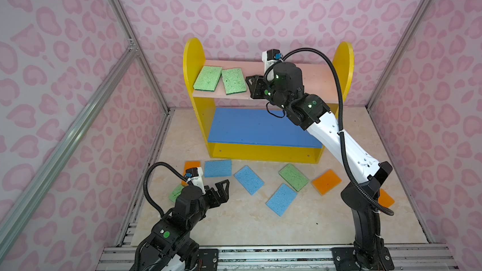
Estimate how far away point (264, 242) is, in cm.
79.2
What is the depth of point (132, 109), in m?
0.97
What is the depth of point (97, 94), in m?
0.73
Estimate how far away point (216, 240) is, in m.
0.80
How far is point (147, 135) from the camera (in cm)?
109.2
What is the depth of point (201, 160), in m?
1.00
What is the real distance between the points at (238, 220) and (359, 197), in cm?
55.1
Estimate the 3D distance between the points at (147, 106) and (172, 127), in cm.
16.7
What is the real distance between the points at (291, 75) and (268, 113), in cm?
18.1
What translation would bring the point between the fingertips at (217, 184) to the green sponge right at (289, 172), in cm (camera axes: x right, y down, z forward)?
28.8, -0.5, 16.6
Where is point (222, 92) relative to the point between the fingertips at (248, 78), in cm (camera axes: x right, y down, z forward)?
-8.7, 4.5, 0.2
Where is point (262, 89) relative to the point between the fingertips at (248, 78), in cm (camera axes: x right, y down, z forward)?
4.3, 5.2, -8.8
